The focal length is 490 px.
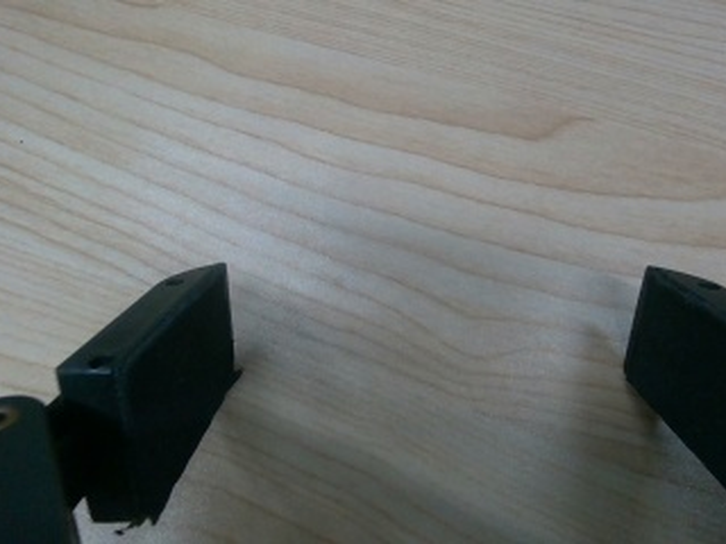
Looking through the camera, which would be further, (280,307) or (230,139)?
(230,139)

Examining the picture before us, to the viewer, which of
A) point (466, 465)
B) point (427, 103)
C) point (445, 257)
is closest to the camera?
point (466, 465)

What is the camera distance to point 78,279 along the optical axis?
112mm

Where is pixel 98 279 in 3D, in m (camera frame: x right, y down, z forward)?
(-0.059, 0.002, 0.112)

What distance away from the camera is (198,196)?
0.122m

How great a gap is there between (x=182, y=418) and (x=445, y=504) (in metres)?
0.048

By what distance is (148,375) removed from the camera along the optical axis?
0.212 feet

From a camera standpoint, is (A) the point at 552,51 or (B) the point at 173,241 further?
(A) the point at 552,51

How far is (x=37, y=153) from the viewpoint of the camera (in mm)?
131

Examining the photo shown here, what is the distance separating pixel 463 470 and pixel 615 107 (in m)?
0.104

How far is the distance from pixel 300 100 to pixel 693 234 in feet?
0.342

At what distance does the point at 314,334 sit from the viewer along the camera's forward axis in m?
0.104

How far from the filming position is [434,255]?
0.112 meters

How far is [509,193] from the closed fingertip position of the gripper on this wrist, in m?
0.037

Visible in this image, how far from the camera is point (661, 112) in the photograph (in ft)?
0.424

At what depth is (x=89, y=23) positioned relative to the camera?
155mm

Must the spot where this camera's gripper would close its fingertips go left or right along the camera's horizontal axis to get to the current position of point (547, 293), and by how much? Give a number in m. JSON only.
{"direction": "right", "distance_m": 0.028}

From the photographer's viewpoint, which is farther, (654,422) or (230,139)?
(230,139)

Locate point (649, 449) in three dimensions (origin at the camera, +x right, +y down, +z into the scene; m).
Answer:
(0.054, 0.034, 0.091)

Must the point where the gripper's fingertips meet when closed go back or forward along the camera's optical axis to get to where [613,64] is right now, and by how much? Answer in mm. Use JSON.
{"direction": "forward", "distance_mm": 26}

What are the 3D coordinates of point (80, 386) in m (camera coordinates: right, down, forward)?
(-0.034, 0.014, 0.060)

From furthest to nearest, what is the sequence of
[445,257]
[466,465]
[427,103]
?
[427,103], [445,257], [466,465]

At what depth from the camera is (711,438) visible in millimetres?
69

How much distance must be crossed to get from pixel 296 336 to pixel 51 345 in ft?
0.170

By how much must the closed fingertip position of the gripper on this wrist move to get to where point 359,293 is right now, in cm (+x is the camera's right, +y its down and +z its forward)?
(-1.3, -0.4, -0.4)

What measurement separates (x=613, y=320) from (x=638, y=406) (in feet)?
0.060

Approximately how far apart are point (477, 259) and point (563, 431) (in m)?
0.040
